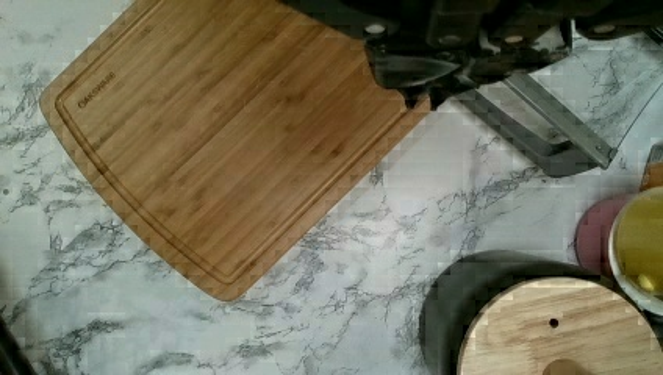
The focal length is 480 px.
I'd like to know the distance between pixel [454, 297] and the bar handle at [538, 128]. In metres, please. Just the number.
0.214

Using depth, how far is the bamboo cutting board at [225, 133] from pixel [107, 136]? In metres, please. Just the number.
0.124

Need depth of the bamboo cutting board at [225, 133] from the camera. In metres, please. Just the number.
0.494

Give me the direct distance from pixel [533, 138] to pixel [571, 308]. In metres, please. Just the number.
0.186

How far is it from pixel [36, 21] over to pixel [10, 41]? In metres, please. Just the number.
0.036

